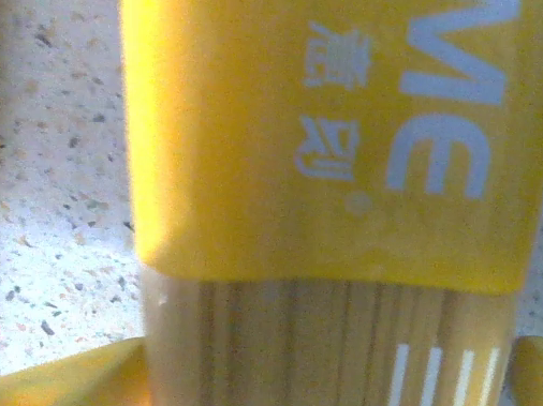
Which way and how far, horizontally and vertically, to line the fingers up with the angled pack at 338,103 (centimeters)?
0.0 centimeters to the right; 5.8 centimeters up.
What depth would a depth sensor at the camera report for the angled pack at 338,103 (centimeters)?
6.3 centimeters.
